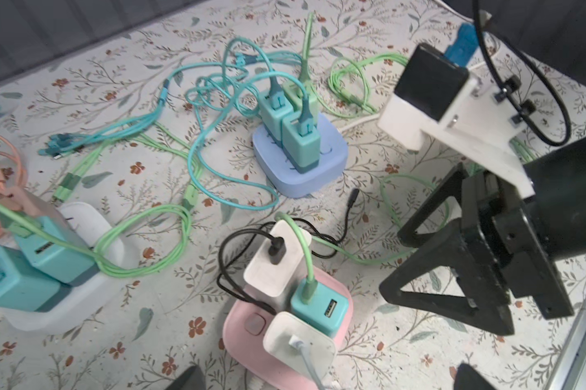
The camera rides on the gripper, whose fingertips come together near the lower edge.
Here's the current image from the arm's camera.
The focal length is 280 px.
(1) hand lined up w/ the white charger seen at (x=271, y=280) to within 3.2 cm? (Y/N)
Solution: N
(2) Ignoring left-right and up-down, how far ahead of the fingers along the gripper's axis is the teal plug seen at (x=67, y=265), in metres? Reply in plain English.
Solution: The forward distance from the fingertips along the gripper's pointing direction to the teal plug seen at (x=67, y=265) is 0.121 m.
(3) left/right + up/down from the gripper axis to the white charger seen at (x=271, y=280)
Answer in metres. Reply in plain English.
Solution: To center the white charger seen at (x=271, y=280) on the tool axis, the gripper moves 0.038 m left and 0.036 m down.
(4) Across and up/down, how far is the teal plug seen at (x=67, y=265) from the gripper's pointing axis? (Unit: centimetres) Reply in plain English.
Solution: In gripper coordinates, pointing the fingers straight at the teal plug seen at (x=67, y=265) calls for a shift of 20.4 cm left and 3.8 cm down.
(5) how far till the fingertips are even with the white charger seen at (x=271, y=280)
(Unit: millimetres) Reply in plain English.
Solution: Moving straight along its axis, the tool tip reaches the level of the white charger seen at (x=271, y=280) after 100 mm.
